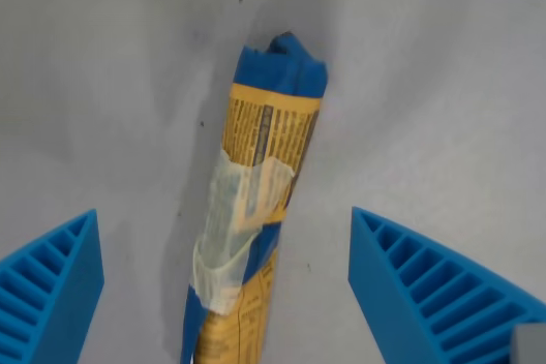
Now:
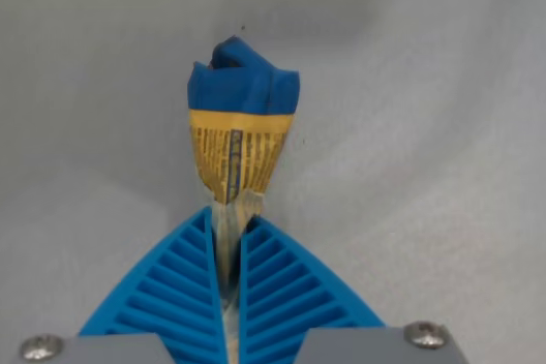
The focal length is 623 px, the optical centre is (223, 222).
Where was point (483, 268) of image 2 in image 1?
[466, 223]
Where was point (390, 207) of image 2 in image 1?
[380, 165]
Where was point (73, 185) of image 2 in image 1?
[88, 145]
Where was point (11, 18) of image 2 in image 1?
out of view
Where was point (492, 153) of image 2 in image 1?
[474, 115]
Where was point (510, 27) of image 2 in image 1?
out of view
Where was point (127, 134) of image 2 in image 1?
[138, 97]
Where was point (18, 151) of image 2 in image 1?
[37, 112]
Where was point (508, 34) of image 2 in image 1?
[488, 3]
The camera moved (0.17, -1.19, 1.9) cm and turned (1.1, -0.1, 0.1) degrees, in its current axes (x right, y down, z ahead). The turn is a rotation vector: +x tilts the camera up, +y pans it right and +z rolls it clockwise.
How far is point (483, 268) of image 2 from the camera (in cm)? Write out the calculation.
Match in image 1: (466, 223)
Lens distortion: small
With the camera's turn undone = (466, 223) rotated by (-1.1, 0.1, -0.1) degrees = (467, 235)
Disparity in y = 235 - 268 = -33 px
Pixels from centre = 235 - 222 = 13 px
Depth = (focal length * move down - pixels from centre * move ahead) / disparity = (623 * (-1.19) - 13 * 1.9) / (-33) = (-741.37 - 24.7) / (-33) = -766.07 / (-33) = 23.2 cm
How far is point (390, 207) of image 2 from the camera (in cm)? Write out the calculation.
Match in image 1: (380, 165)
Lens distortion: small
With the camera's turn undone = (380, 165) rotated by (-1.1, 0.1, -0.1) degrees = (381, 177)
Disparity in y = 177 - 207 = -30 px
Pixels from centre = 177 - 222 = -45 px
Depth = (focal length * move down - pixels from centre * move ahead) / disparity = (623 * (-1.19) - (-45) * 1.9) / (-30) = (-741.37 - (-85.5)) / (-30) = -655.87 / (-30) = 21.9 cm
